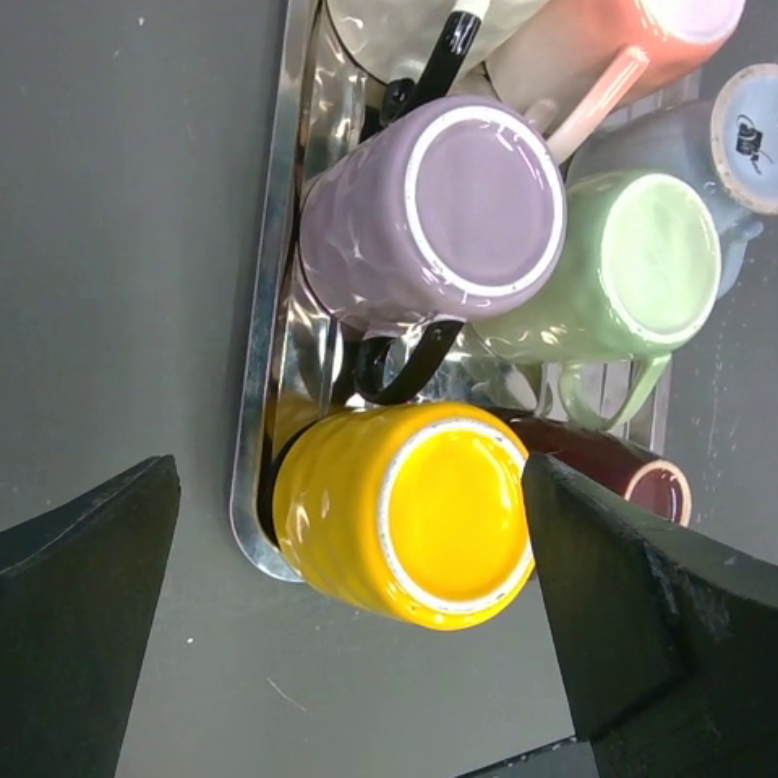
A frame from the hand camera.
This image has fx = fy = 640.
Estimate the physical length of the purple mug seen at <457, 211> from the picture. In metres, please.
close to 0.113 m
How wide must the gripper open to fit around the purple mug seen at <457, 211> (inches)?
I'd put it at 3.0 in.
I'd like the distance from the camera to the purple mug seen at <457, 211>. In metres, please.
0.230 m from the camera.
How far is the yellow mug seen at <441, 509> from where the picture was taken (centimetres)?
22.7 cm.
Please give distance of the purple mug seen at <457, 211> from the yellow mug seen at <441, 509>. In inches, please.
Approximately 4.3 in.
